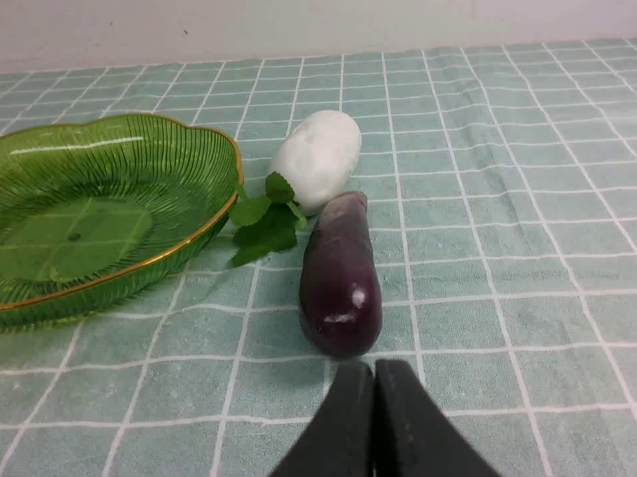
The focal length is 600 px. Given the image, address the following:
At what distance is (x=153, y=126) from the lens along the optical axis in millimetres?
501

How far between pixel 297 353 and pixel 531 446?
0.415 feet

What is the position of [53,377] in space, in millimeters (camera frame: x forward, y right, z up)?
(327, -139, -74)

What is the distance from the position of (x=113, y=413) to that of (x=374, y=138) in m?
0.332

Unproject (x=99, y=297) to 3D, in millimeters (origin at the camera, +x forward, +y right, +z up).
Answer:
(339, -120, -33)

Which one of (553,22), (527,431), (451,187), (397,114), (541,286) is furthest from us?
(553,22)

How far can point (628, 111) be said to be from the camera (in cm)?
54.0

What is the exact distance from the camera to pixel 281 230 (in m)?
0.403

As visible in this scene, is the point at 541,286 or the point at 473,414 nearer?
the point at 473,414

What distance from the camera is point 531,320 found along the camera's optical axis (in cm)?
32.7

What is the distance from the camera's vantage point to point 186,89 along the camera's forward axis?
0.681 metres

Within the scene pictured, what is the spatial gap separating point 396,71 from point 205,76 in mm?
221

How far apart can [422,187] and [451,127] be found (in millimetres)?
112

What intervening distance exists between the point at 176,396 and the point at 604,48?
0.625 m

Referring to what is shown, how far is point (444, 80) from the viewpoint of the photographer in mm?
642

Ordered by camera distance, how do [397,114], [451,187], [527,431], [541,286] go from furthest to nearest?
[397,114] > [451,187] > [541,286] > [527,431]

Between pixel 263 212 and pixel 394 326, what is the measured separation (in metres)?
0.109

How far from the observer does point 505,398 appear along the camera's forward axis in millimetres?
285

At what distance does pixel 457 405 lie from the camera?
0.284 m

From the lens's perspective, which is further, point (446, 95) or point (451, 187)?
point (446, 95)

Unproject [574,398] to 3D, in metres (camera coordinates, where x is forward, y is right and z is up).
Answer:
(0.281, 0.122, -0.077)

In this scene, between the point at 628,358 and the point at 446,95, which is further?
the point at 446,95

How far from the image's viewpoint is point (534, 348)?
310mm
